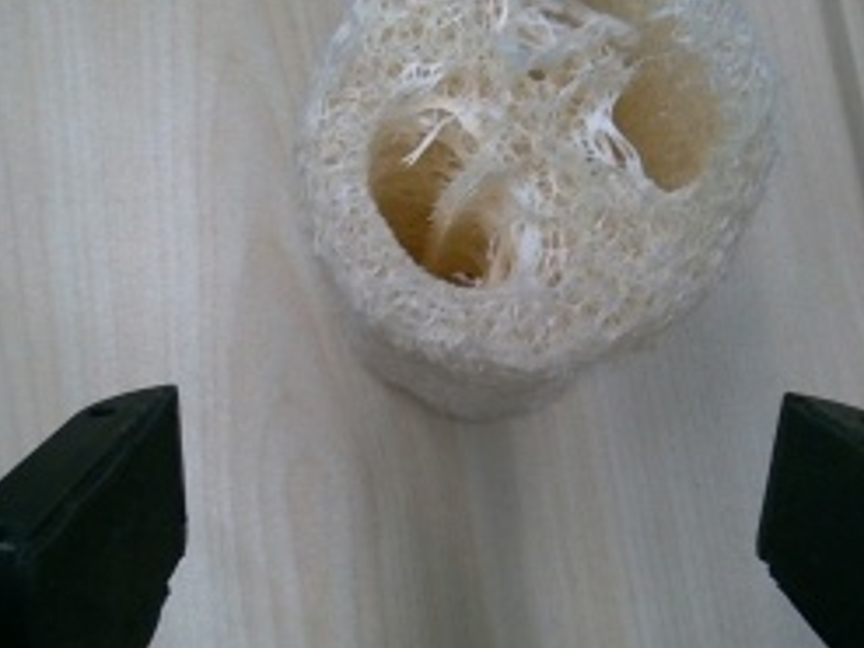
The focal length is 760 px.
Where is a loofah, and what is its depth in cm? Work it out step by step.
Position in the image: (540, 124)
Opposite edges: (306, 183), (764, 183)
Size in pixels = 764 - 306 = 458 px
Actual size ~ 5.8 cm
Depth = focal length * actual size / size in pixels = 760 * 5.8 / 458 = 9.6 cm
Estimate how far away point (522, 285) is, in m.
0.096
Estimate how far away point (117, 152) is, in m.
0.180
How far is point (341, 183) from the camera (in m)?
0.095
